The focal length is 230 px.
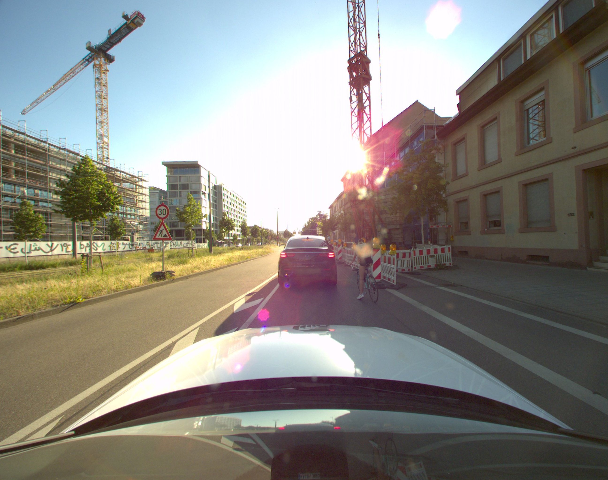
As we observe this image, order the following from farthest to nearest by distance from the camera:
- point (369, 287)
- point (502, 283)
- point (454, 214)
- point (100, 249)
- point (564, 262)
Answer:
1. point (100, 249)
2. point (454, 214)
3. point (564, 262)
4. point (502, 283)
5. point (369, 287)

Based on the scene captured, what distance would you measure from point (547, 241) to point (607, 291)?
15.4ft

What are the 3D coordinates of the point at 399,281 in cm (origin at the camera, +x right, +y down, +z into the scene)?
(342, 157, 852)

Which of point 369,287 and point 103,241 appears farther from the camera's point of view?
point 103,241

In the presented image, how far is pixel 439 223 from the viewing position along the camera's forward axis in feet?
54.7

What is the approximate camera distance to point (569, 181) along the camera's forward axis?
28.1ft

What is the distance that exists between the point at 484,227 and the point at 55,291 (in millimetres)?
18221

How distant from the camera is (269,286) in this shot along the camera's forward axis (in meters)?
7.73

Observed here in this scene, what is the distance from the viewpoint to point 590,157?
7.93 metres

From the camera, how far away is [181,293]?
6.69 m

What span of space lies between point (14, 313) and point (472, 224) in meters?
18.1

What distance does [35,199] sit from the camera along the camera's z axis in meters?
38.1

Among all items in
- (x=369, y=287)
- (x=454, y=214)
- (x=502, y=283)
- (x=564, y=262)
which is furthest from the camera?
(x=454, y=214)

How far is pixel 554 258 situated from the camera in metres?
9.15

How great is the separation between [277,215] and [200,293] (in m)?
68.2

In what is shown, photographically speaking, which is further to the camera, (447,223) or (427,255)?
(447,223)

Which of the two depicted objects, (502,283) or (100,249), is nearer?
(502,283)

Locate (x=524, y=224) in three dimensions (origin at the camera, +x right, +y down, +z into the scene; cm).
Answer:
(987, -66, 1037)

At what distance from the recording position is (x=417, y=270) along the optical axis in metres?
10.8

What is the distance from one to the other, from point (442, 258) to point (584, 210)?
4850 mm

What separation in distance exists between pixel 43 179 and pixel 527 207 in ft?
219

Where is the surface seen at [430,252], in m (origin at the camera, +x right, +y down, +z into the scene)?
(5.64, 0.63, 10.51)

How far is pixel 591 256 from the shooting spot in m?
8.20
